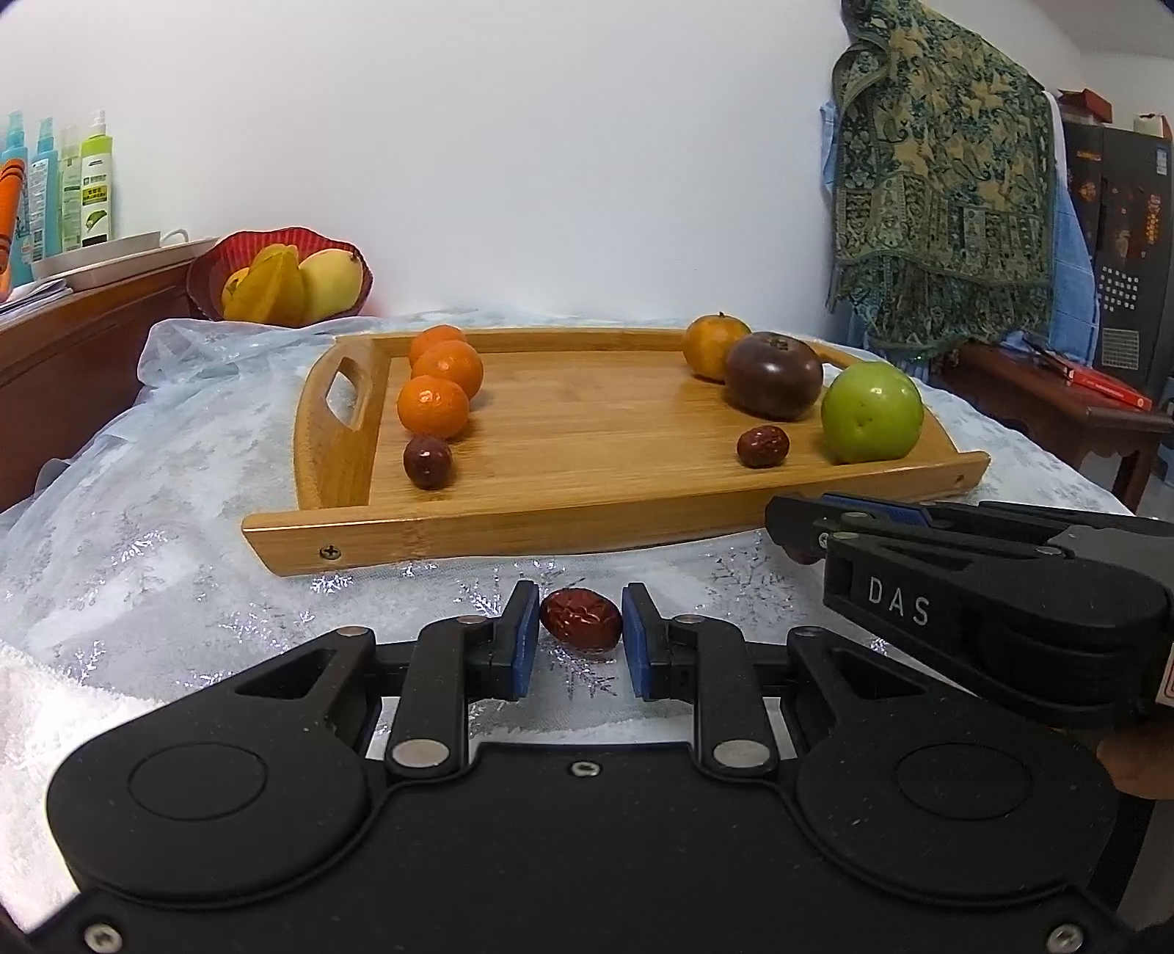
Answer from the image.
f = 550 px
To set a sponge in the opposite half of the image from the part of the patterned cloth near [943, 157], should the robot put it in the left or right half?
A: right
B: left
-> B
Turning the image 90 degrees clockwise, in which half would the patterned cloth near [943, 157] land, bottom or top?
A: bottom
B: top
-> A
